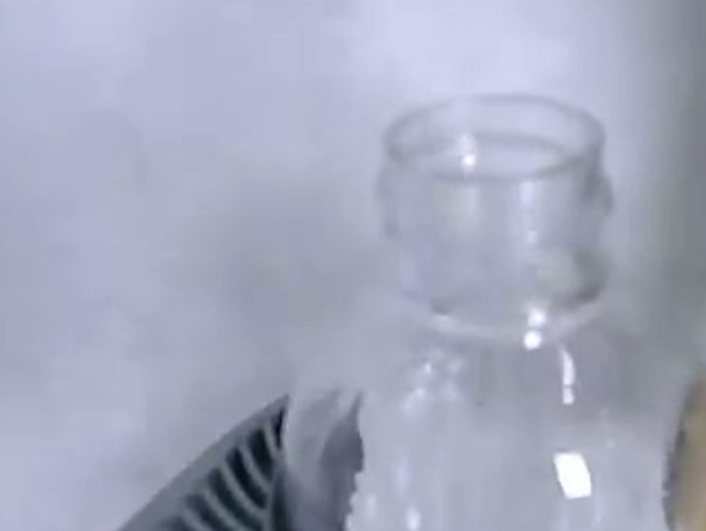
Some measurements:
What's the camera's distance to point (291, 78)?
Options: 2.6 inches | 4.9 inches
4.9 inches
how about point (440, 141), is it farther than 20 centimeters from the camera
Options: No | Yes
No
